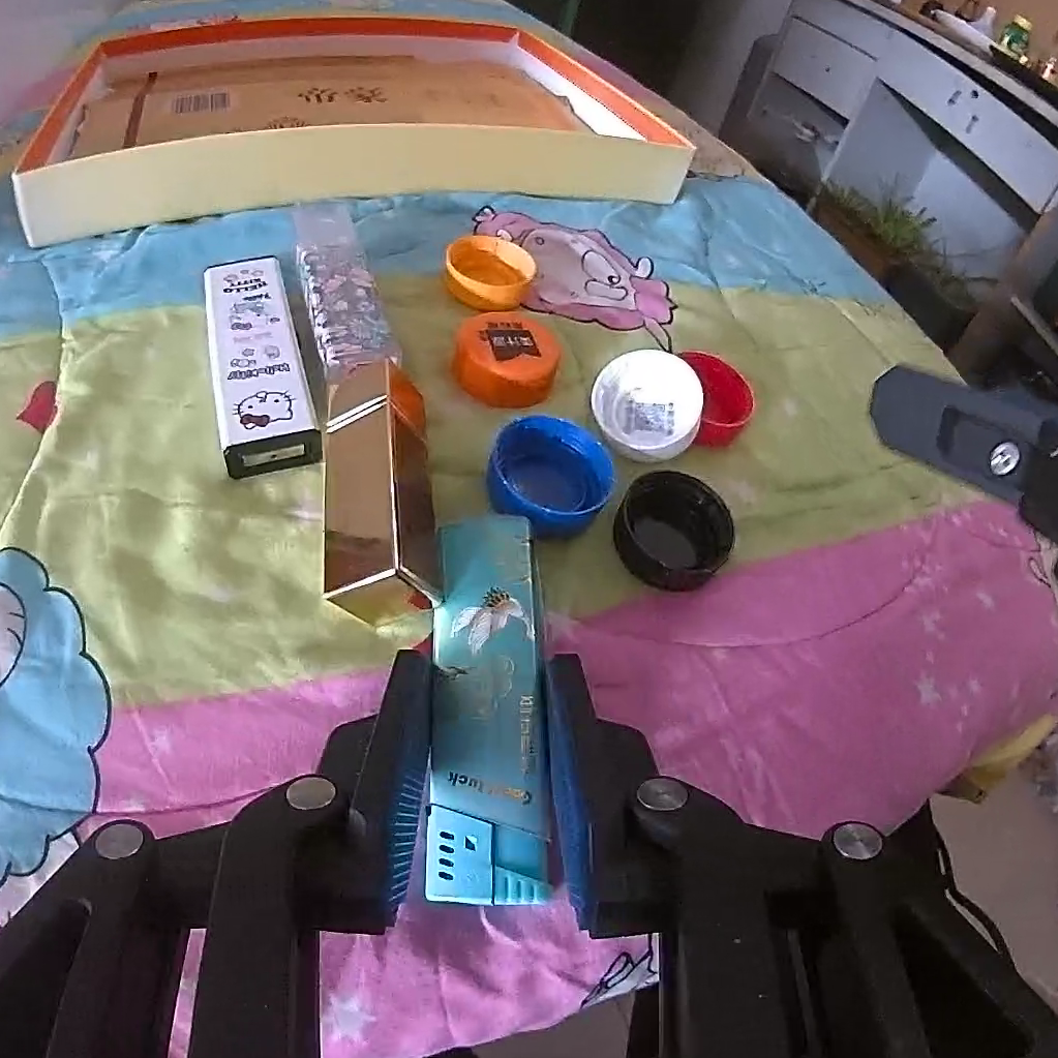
<question>What's the 3D distance the shallow orange-rimmed box tray @ (117,158) to the gold box @ (381,561)?
[a] 3.5 in [b] 7.3 in</question>
<answer>[b]</answer>
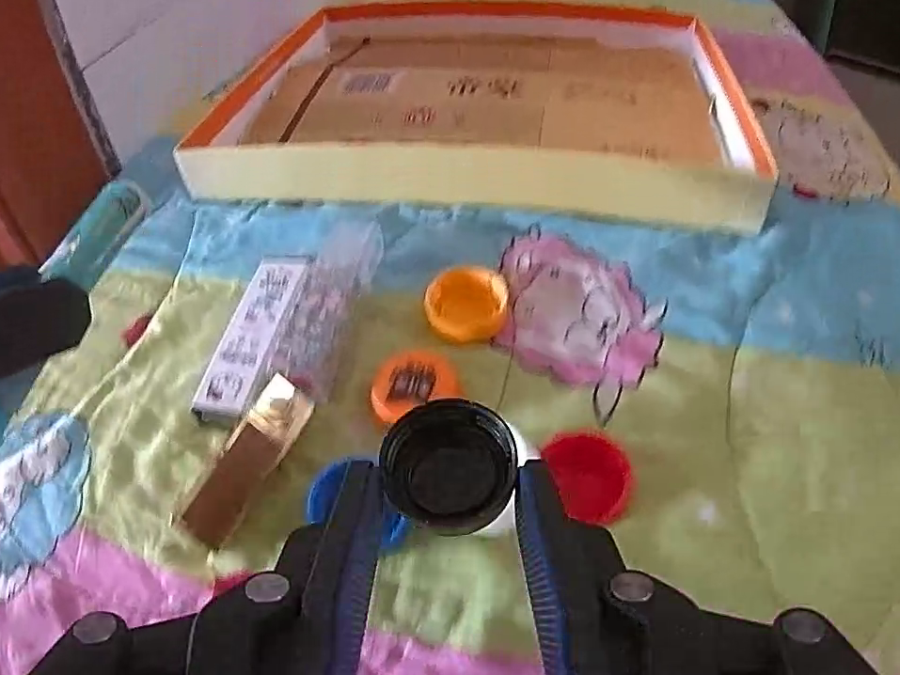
<question>What's the 3D distance the red cap @ (591,470) to the black cap @ (450,458)?
[a] 2.7 in [b] 1.7 in</question>
<answer>[a]</answer>
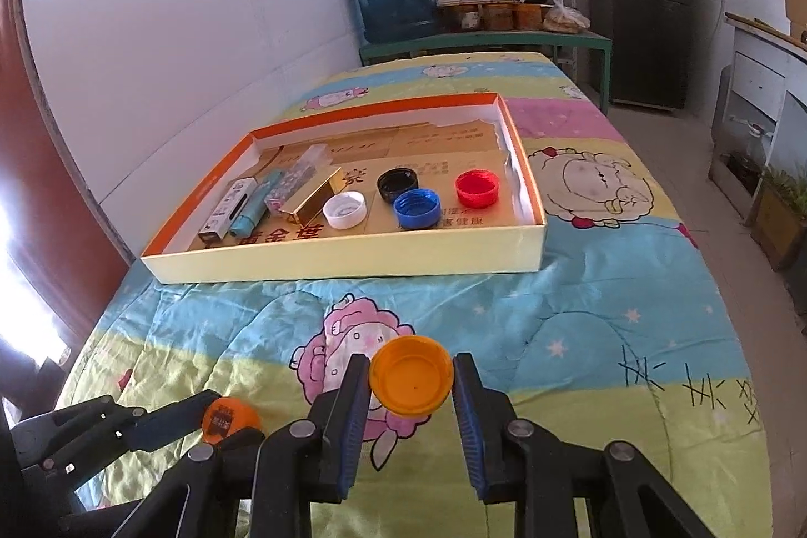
<question>What's the 3D distance the red cap @ (476,186) to the blue cap @ (417,209)?
[a] 1.9 in [b] 3.3 in [c] 0.6 in [d] 1.1 in</question>
<answer>[a]</answer>
